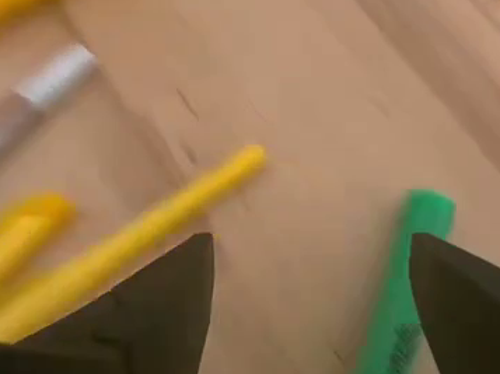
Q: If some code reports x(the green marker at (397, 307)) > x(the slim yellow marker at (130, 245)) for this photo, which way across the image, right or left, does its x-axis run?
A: right
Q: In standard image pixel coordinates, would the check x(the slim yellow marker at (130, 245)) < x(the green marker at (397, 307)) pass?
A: yes
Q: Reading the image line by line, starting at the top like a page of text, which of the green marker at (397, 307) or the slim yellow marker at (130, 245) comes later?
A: the green marker
